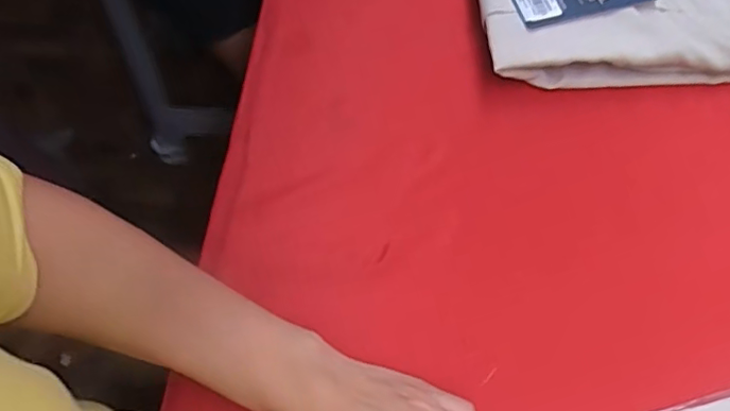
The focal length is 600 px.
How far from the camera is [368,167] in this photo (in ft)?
1.54

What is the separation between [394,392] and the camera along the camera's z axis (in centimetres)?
35.8

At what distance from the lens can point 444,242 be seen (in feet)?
1.45

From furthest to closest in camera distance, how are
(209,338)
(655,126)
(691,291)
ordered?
1. (655,126)
2. (691,291)
3. (209,338)

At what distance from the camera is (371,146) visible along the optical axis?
1.577 feet

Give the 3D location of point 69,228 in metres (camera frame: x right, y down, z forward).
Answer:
(-0.165, 0.013, 0.369)

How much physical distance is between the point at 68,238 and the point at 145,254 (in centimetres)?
4.0

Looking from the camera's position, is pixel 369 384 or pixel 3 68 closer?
pixel 369 384

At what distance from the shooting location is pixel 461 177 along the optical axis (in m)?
0.46

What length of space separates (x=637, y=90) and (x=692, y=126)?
54 millimetres

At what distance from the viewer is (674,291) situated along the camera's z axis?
0.41 meters

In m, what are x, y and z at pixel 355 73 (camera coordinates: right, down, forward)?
(-0.005, -0.111, 0.509)

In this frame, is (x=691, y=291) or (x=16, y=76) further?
(x=16, y=76)

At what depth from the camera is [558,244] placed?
1.416ft

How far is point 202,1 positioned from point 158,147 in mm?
528

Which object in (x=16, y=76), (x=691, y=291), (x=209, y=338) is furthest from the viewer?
(x=16, y=76)

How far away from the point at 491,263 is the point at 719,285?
0.17 metres

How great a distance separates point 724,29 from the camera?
46.8cm

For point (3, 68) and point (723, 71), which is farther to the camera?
point (3, 68)

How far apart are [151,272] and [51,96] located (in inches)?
54.22

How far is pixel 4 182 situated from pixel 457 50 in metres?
0.33

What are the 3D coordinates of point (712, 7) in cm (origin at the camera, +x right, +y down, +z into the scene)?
(30.2, -17.2, 48.0)

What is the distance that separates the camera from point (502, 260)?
0.43 m
